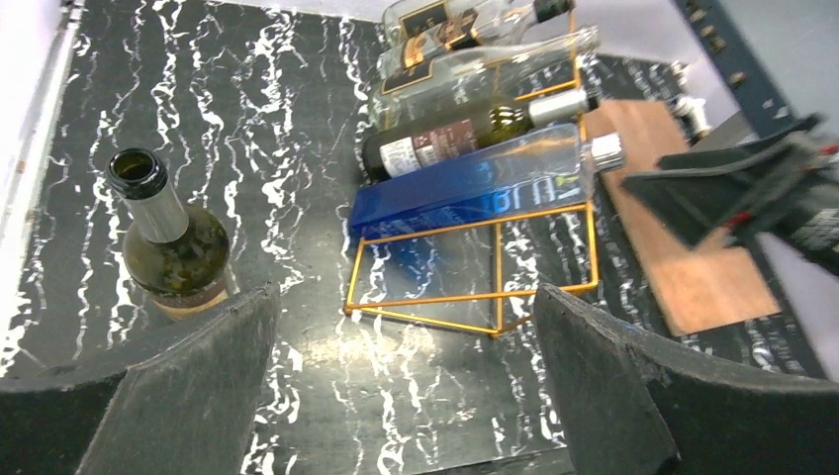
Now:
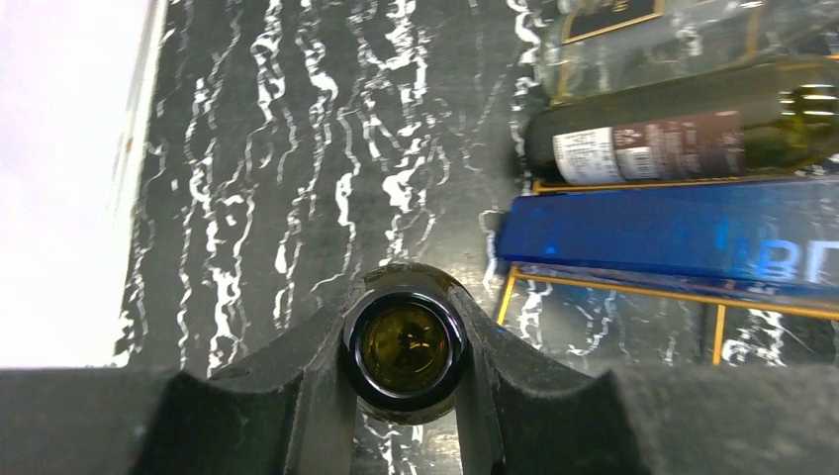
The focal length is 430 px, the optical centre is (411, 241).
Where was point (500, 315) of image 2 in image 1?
[354, 274]
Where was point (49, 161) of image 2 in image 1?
out of view
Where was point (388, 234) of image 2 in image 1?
[267, 222]
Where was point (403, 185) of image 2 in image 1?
[277, 189]
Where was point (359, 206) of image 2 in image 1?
[244, 203]
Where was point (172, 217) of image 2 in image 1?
[74, 213]
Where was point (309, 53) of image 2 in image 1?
[200, 98]
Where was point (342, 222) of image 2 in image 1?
[230, 214]
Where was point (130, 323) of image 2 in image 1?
[27, 301]
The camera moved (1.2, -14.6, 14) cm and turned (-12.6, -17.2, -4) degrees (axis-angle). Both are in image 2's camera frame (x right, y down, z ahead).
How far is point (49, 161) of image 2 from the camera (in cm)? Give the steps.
In image 1: out of view, so can't triangulate
Depth by eye ≈ 39.0 cm
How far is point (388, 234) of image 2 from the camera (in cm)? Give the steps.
In image 1: (267, 222)
Lens distortion: small
With the camera's turn undone = (267, 222) rotated by (12.6, 17.2, 4) degrees = (404, 122)
Parallax in y = 122 - 234 = -112 px
Pixels from centre = 122 - 241 = -119 px
Depth = (focal length * move down - pixels from centre * move ahead) / parallax = (430 * (-14.6) - (-119) * 14) / (-112) = (-6278 - (-1666)) / (-112) = -4612 / (-112) = 41.2 cm
